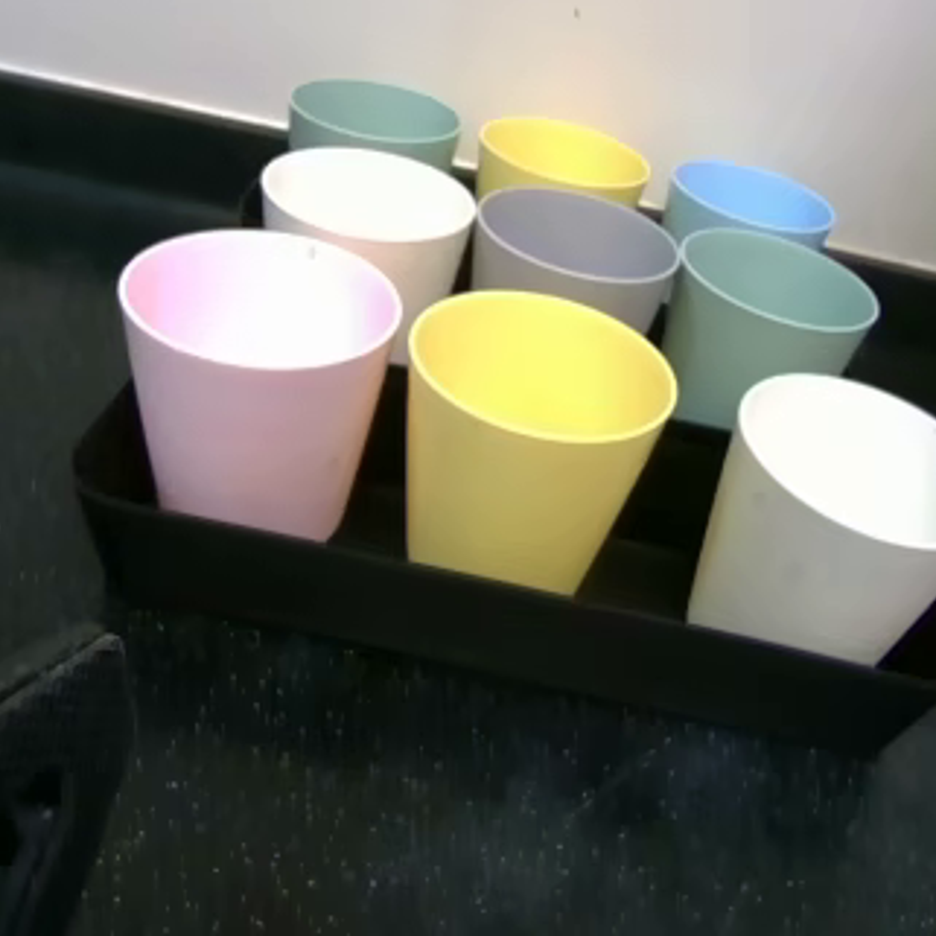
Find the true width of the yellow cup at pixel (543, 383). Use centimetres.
That'd be about 6.5 cm.

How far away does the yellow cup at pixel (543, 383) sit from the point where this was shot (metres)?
0.302 m from the camera.

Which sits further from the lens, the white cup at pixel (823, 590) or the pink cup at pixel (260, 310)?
The pink cup is more distant.

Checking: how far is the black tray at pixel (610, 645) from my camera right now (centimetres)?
I'd estimate 27.0 cm.

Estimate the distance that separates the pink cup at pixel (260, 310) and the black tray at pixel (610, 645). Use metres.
Roughly 0.147 m in a straight line.

